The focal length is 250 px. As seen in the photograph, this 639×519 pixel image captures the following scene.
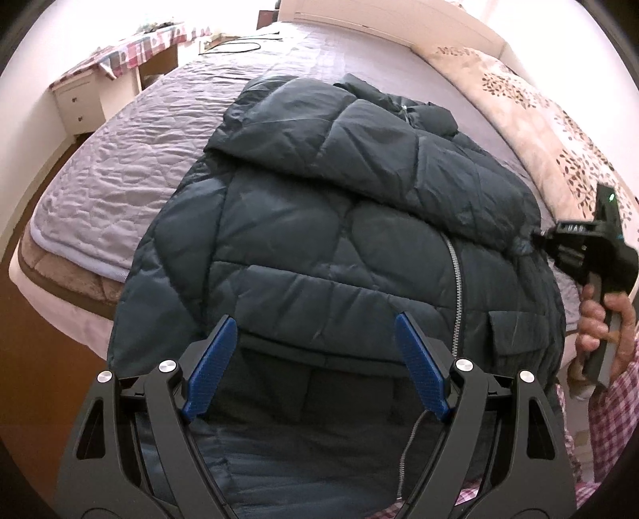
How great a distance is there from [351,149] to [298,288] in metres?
0.135

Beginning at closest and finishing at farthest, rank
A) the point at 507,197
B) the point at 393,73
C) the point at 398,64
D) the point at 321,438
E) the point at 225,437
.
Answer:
the point at 225,437, the point at 321,438, the point at 507,197, the point at 393,73, the point at 398,64

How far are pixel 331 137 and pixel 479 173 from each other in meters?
0.210

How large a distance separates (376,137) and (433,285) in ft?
0.503

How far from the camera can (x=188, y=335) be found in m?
0.137

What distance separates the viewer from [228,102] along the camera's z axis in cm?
32.1

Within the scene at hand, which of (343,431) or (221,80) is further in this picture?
(221,80)

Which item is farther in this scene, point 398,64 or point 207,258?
point 398,64

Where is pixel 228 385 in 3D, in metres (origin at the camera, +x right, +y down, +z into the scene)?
(-0.058, 0.086, 0.137)

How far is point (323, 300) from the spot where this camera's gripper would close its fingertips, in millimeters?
27

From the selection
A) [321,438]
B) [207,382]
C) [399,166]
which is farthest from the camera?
[399,166]

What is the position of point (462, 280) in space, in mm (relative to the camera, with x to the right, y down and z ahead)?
(133, 23, 193)

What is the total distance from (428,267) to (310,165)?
130 millimetres

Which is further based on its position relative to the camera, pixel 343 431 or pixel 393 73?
pixel 393 73

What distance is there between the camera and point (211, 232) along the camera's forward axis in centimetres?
16.5

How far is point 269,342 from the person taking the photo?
141mm

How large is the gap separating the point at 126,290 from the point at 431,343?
18.6 centimetres

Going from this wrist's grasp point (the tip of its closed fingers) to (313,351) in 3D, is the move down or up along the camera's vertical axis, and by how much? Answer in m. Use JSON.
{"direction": "down", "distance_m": 0.026}

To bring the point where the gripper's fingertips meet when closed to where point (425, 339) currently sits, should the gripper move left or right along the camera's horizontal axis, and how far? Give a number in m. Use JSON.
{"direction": "right", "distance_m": 0.045}

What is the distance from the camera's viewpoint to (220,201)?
0.585 feet

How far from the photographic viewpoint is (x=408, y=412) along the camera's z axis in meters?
0.163

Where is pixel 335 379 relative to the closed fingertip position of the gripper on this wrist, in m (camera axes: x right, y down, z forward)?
(0.013, 0.050, 0.022)

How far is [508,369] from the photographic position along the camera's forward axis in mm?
162

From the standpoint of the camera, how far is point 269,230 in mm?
169

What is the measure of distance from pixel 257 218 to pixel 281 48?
0.780 metres

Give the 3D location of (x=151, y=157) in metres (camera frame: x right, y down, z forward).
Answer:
(-0.209, -0.124, 0.238)

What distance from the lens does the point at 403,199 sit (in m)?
0.209
